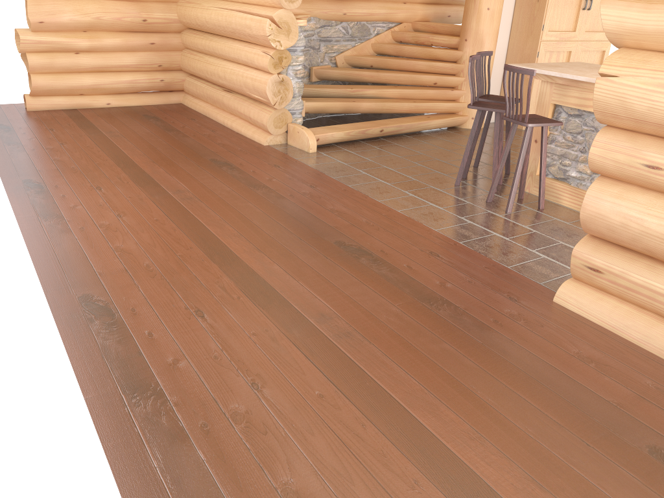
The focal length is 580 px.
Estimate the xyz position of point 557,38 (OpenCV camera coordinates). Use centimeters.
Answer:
(340, -317, 866)

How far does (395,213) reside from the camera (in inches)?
210

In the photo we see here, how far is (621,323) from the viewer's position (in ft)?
11.7

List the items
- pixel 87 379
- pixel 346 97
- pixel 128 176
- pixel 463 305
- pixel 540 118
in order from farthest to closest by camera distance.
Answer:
1. pixel 346 97
2. pixel 128 176
3. pixel 540 118
4. pixel 463 305
5. pixel 87 379

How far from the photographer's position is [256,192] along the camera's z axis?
18.6 feet

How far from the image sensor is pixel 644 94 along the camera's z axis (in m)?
3.21

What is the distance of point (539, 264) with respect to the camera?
445 centimetres

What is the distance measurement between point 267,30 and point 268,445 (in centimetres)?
543

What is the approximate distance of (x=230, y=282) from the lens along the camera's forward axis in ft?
12.9

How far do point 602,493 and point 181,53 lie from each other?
888 centimetres

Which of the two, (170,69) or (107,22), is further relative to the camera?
(170,69)

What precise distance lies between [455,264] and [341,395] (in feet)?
6.00

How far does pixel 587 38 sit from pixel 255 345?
823cm

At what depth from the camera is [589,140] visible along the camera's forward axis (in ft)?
17.9

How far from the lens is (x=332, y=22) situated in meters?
8.63

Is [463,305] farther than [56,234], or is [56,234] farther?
[56,234]

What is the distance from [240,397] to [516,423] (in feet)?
4.42

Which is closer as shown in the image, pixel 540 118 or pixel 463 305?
pixel 463 305

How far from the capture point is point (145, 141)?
7237 millimetres

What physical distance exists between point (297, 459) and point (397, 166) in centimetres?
477

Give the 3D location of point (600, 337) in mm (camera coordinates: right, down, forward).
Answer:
(1646, 542, 3523)

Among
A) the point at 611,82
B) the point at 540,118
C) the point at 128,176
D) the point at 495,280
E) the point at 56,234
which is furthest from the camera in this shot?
the point at 128,176

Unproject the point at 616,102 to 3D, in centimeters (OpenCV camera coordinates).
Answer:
(166, -86, 336)
